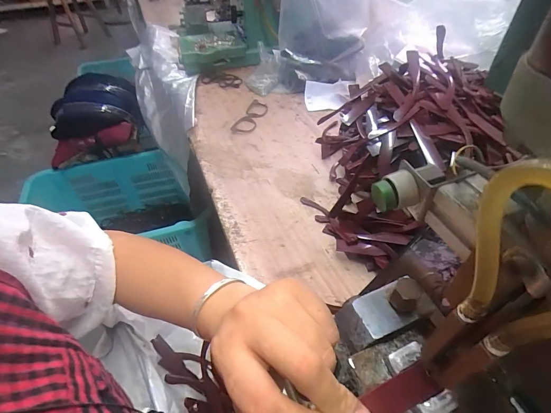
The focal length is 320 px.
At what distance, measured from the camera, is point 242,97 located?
0.837 meters

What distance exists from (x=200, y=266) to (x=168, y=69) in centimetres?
87.0

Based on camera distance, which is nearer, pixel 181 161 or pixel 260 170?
pixel 260 170

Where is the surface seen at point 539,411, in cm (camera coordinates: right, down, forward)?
(24.7, 19.2, 29.7)

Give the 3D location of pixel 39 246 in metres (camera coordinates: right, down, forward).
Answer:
(-0.210, 0.036, 0.282)

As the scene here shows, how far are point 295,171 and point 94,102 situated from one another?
1.050m

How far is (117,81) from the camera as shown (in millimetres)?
1366

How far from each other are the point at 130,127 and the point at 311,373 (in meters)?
1.279

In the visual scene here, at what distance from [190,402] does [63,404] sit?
254mm

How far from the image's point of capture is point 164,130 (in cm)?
124.4

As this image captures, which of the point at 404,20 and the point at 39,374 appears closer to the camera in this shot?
the point at 39,374

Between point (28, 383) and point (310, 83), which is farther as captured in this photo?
point (310, 83)

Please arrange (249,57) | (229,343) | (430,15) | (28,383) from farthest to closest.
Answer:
(249,57), (430,15), (28,383), (229,343)

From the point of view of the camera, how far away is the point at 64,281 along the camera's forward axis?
289mm

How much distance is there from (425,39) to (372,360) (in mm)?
787

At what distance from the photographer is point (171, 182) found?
1.434 m

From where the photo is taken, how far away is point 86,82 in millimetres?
1347

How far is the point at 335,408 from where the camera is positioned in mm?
162

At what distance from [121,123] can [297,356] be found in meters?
1.251

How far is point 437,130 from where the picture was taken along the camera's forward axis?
17.47 inches

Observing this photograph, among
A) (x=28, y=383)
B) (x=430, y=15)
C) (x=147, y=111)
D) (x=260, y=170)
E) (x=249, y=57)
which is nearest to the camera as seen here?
(x=28, y=383)

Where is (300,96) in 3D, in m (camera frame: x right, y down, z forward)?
(0.065, -0.286, 0.821)

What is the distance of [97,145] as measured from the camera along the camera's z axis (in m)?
1.220
